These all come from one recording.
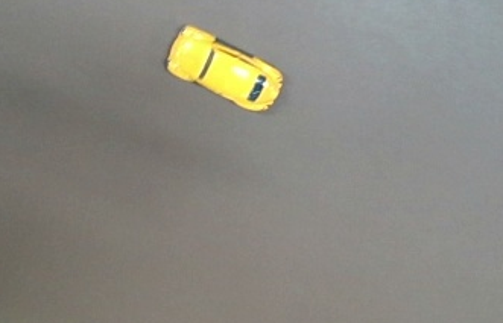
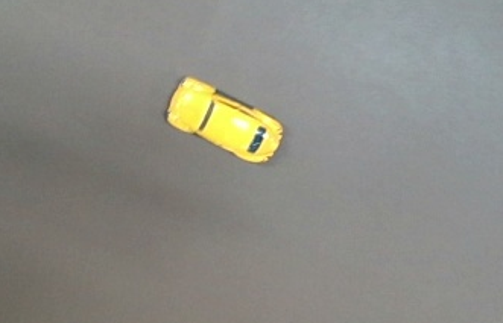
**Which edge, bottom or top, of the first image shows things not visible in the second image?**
bottom

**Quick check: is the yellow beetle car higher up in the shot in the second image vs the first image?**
no

